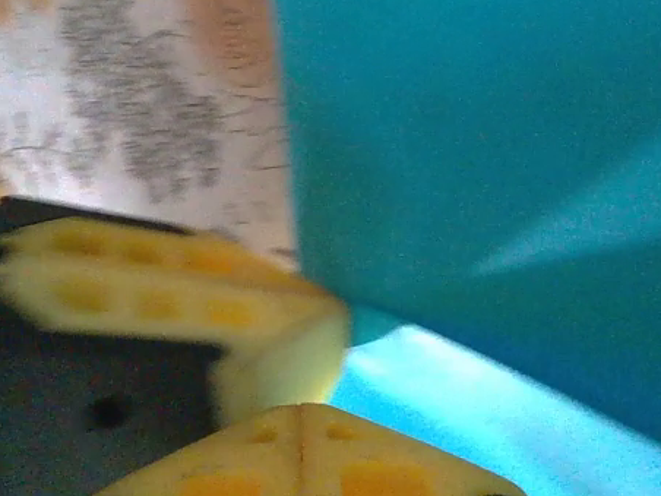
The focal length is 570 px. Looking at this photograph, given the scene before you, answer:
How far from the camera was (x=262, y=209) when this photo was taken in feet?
0.42

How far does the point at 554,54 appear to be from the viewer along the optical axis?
79mm

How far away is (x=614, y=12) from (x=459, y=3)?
0.02 metres

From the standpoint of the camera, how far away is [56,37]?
0.18 metres

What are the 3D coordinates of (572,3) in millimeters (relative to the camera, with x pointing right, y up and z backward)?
(32, 32, -76)

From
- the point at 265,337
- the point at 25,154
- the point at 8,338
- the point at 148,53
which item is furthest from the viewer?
the point at 25,154

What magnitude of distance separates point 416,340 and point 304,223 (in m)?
0.03

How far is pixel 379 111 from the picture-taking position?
10.1 cm

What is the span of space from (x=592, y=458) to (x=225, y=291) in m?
0.06

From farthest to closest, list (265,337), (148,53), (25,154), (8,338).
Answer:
1. (25,154)
2. (148,53)
3. (265,337)
4. (8,338)

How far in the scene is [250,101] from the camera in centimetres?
12.2

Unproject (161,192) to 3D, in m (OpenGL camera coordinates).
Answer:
(-0.047, 0.015, -0.156)

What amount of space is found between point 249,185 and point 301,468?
7.3cm

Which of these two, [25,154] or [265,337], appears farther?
[25,154]

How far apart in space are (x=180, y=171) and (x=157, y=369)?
0.08 meters

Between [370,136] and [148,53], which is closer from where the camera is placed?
[370,136]

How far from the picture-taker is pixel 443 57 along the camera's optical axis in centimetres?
9.0

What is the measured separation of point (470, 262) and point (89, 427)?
0.06 metres

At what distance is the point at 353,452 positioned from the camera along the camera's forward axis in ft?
0.25

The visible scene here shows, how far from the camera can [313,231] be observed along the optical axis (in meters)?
0.12

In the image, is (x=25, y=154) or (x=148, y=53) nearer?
(x=148, y=53)

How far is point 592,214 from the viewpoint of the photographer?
0.267ft

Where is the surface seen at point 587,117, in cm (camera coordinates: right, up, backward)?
(3.5, 1.8, -7.8)
